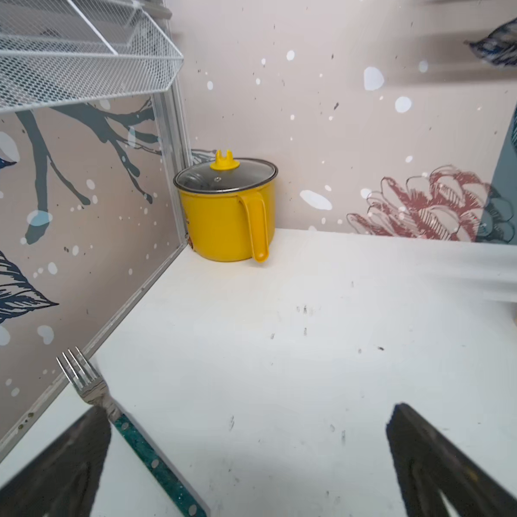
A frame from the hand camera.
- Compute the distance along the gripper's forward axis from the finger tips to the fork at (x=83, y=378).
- 15.7 cm
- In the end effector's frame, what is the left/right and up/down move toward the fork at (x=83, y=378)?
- 17.3 cm to the left; 16.2 cm down
